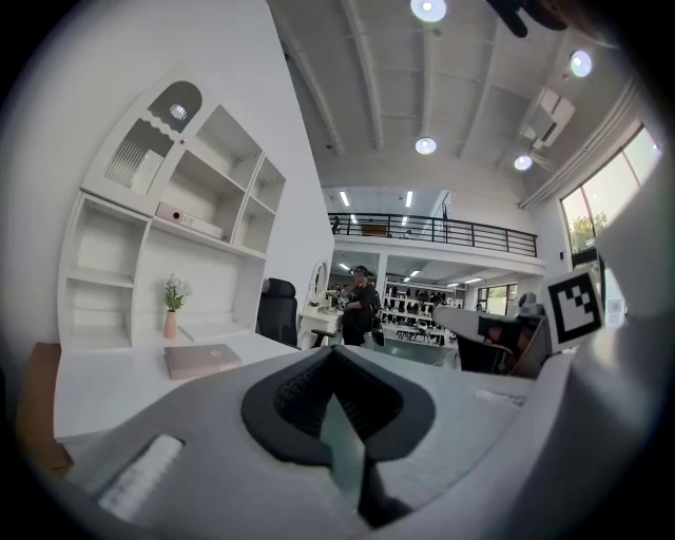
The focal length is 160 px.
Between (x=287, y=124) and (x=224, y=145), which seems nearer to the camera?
(x=224, y=145)

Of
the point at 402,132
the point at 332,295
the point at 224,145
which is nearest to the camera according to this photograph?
the point at 224,145

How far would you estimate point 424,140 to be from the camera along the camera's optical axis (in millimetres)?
2926

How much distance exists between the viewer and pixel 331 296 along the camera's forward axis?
286.3 centimetres

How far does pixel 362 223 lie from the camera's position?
503.7 cm

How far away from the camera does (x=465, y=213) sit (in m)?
4.11

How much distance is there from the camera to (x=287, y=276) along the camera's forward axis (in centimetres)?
165.8

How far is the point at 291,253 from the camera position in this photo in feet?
5.55

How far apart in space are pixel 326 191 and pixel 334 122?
2460 millimetres

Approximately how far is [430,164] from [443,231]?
2.29m

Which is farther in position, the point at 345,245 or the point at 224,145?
the point at 345,245

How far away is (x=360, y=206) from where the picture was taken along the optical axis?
19.647ft

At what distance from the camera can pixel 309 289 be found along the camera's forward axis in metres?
2.23

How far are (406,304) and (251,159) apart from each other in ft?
16.38

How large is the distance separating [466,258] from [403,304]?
2324mm

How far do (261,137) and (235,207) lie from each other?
0.72 meters

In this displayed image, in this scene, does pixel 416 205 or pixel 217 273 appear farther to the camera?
pixel 416 205

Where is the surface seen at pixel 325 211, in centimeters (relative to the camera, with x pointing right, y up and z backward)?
(-16.7, 91.9, -247.2)

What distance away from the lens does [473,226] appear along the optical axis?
3.87m

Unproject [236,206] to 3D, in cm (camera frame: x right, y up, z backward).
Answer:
(-54.5, 34.4, -76.2)

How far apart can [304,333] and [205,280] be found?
57.88 inches

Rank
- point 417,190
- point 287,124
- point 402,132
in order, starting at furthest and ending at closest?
point 417,190 > point 402,132 > point 287,124

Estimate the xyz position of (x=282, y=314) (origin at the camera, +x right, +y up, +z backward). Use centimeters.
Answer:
(-49.6, -43.1, -139.8)
